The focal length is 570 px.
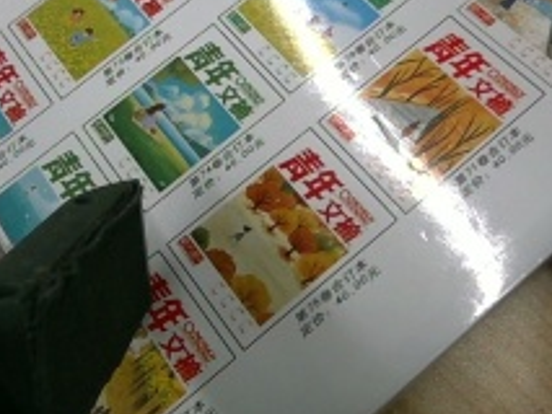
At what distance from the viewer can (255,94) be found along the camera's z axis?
10.6 cm

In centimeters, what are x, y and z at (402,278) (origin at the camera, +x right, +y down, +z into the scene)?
(2.1, 1.2, 9.1)

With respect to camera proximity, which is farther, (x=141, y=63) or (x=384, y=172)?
(x=141, y=63)

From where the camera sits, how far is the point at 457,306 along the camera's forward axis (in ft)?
0.292

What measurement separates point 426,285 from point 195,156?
4.7 cm

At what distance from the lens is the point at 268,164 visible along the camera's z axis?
0.333 ft

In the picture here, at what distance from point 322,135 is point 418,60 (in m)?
0.022

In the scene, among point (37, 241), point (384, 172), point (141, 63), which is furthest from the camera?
point (141, 63)

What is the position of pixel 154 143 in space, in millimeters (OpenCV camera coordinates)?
(-23, -12, 109)

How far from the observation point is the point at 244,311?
0.096 meters

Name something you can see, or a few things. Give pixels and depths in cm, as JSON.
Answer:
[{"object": "printed cover", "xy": [286, 99], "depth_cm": 10.4}]

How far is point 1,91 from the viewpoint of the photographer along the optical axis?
0.413ft

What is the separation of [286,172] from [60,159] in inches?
1.85

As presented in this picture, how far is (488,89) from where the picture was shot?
95 millimetres

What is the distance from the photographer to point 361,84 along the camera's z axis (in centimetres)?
10.1

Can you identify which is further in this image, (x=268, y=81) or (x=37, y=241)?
(x=268, y=81)

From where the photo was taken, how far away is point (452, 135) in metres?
0.095
